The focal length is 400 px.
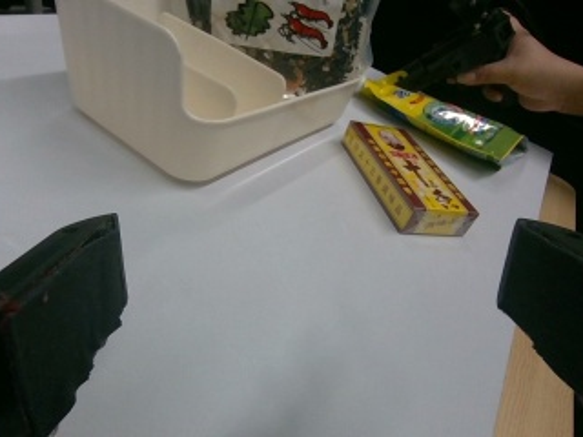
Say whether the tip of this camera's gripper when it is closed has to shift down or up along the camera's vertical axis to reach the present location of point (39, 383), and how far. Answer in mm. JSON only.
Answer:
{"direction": "down", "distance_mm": 17}

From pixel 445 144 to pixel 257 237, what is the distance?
288 millimetres

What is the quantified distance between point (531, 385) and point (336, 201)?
15.6 centimetres

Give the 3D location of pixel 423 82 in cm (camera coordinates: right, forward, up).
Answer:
(15.9, 48.4, 16.4)

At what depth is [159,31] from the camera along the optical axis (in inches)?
7.38

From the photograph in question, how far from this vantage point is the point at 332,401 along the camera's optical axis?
0.17 meters

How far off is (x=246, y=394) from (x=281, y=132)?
0.616ft

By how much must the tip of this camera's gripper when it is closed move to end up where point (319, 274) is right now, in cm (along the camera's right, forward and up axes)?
(1.1, 11.1, -2.4)

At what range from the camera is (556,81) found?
0.40 m

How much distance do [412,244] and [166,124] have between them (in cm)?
17.7

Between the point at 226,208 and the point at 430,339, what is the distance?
138 millimetres

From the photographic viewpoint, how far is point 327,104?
1.076 feet

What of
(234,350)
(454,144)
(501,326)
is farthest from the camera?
(454,144)

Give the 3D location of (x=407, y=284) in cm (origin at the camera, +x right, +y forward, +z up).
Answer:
(6.9, 24.0, -4.0)

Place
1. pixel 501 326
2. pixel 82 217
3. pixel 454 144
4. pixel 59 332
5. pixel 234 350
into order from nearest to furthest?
pixel 59 332, pixel 234 350, pixel 82 217, pixel 501 326, pixel 454 144

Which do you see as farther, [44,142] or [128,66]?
[44,142]

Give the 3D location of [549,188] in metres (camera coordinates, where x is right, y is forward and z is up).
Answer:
(0.297, 0.467, 0.035)

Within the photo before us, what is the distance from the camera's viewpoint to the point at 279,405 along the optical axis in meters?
0.16

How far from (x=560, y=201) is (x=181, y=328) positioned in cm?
45.9

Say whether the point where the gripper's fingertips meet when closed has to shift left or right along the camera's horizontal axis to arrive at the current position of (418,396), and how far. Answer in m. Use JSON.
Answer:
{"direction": "right", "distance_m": 0.053}

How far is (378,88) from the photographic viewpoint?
460mm

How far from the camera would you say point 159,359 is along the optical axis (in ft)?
0.52

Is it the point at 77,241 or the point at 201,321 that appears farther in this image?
the point at 201,321

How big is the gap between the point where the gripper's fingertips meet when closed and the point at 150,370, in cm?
9.0

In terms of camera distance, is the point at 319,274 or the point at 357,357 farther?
the point at 319,274

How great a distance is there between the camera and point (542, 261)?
8.0 cm

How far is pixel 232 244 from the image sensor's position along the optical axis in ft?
0.73
